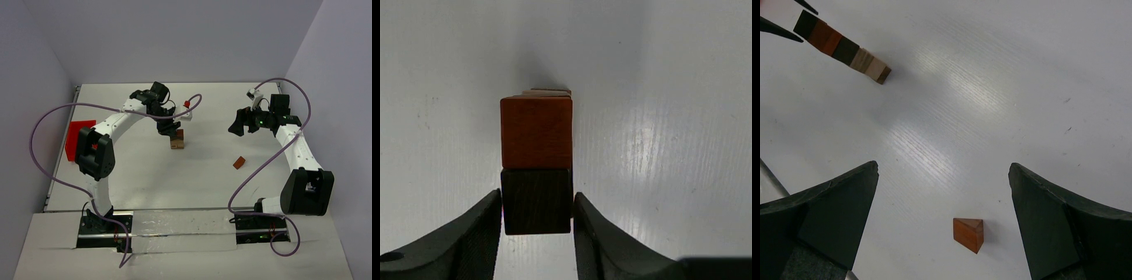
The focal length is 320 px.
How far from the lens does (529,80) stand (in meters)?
0.25

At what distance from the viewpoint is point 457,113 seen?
25.1cm

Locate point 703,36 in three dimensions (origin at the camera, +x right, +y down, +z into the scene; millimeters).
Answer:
(101, -76, 247)

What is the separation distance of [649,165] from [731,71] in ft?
0.30

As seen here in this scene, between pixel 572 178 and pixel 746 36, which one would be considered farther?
pixel 746 36

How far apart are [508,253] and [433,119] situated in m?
0.13

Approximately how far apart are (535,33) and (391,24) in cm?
10.7

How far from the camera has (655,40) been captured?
0.25m

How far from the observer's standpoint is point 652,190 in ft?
0.88

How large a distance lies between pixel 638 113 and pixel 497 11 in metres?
0.13

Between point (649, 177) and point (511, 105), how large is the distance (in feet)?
0.55

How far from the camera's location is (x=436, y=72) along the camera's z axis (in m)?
0.24

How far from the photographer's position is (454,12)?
237 mm

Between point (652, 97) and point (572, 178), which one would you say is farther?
point (652, 97)

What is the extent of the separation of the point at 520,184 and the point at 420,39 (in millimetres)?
164

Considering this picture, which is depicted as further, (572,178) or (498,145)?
(498,145)

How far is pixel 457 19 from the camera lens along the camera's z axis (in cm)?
23.8

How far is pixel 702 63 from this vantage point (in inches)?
9.87

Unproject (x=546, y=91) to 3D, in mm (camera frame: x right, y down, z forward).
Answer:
(-13, -32, 221)

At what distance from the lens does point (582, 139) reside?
0.848ft

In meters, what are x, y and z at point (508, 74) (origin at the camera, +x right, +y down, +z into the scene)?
(-0.044, -0.049, 0.247)

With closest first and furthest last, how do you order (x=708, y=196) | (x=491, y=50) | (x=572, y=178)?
(x=572, y=178), (x=491, y=50), (x=708, y=196)

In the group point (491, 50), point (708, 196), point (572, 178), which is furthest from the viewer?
point (708, 196)
